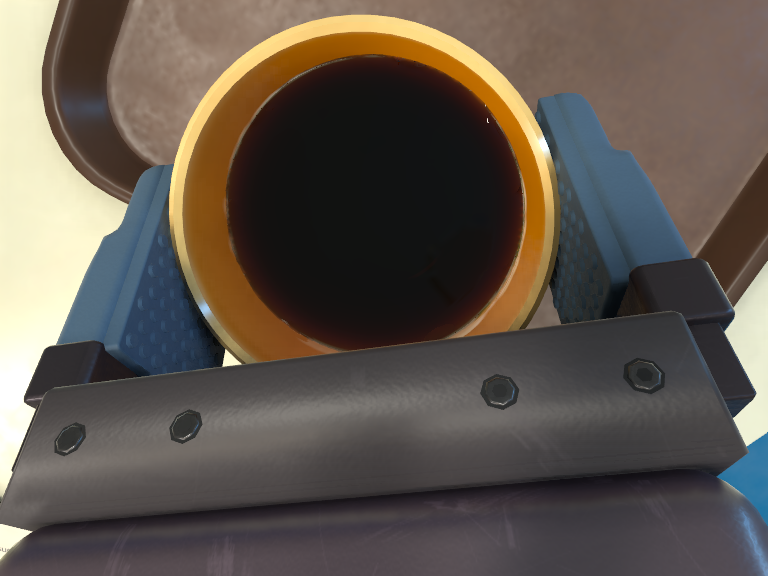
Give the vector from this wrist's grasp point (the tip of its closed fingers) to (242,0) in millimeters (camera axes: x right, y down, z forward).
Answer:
(-58, -102, 88)

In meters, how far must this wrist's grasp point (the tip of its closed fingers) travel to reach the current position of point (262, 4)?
0.142

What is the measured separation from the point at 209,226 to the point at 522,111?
0.260 ft

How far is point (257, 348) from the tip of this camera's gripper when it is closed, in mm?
49

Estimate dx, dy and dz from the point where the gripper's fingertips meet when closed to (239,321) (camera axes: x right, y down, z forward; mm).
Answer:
(-32, 34, -6)

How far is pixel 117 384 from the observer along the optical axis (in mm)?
74

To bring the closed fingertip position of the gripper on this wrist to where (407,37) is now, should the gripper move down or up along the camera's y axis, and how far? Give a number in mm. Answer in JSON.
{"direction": "up", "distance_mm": 23}

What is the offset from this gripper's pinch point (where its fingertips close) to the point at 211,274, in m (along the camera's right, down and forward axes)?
(-0.038, 0.023, -0.008)

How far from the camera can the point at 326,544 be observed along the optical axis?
0.181 ft

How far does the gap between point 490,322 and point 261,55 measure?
8.1cm

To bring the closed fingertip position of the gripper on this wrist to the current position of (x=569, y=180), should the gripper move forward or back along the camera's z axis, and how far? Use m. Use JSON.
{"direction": "back", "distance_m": 0.036}

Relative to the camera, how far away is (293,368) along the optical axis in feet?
0.231

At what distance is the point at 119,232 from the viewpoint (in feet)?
0.347

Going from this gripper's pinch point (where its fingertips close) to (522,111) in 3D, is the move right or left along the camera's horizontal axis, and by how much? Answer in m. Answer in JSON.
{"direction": "right", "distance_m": 0.032}

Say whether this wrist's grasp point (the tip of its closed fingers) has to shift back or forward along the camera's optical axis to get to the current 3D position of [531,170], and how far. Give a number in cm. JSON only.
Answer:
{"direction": "back", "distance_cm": 1.8}

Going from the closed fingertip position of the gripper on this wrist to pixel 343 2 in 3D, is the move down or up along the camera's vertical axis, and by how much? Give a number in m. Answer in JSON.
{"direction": "up", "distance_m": 0.099}

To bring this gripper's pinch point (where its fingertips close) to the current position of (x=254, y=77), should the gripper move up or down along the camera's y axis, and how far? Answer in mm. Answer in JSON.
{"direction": "up", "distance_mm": 20}

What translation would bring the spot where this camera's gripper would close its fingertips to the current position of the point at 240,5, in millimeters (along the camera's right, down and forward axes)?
(-59, -100, 88)

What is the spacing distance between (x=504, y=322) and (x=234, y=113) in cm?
8.0

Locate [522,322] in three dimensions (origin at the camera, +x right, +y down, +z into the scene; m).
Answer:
(0.030, 0.007, 0.106)
